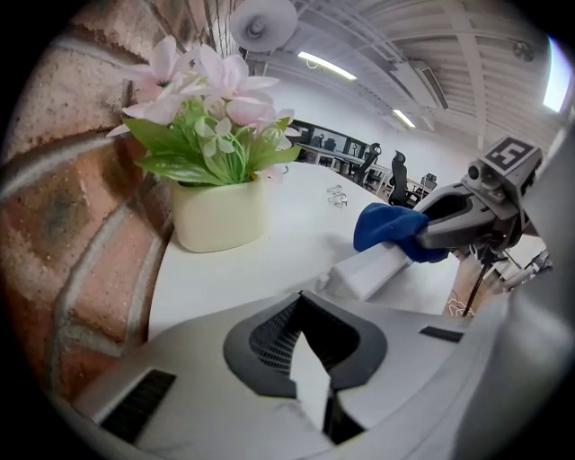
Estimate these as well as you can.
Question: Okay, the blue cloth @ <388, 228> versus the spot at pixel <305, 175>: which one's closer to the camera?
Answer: the blue cloth @ <388, 228>

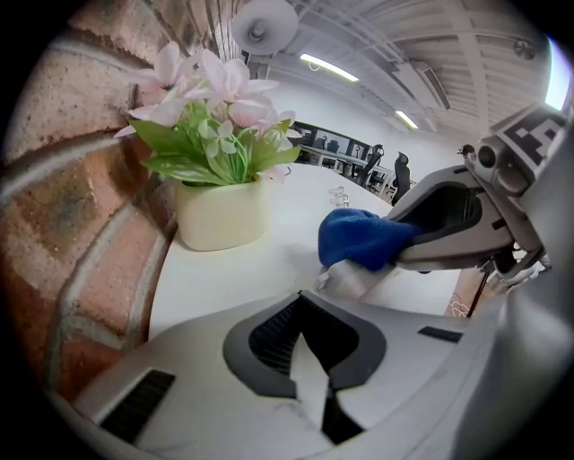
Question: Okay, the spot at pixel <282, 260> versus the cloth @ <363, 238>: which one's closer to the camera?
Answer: the cloth @ <363, 238>

